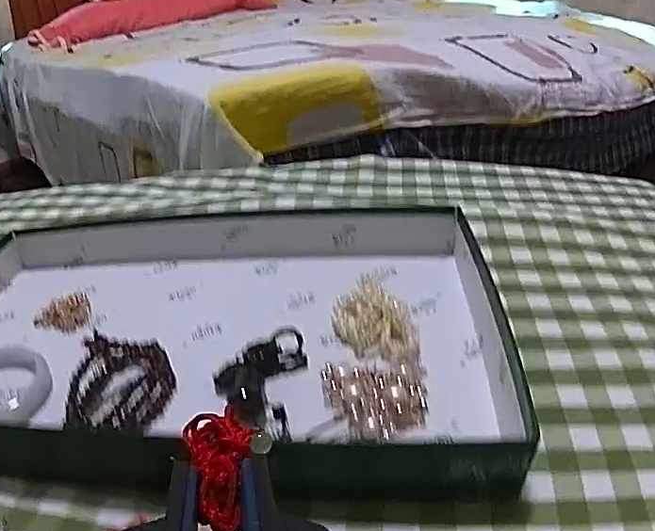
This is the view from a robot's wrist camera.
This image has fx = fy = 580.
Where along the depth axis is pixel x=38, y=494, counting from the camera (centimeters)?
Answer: I'd say 22 centimeters.
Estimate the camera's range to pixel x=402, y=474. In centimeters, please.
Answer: It's about 21 centimeters away.
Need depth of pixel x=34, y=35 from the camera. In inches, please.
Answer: That's 79 inches.
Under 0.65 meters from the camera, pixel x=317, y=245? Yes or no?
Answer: yes
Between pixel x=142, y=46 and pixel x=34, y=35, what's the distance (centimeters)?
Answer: That's roughly 105 centimeters.
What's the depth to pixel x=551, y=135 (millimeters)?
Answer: Roughly 942 millimeters.
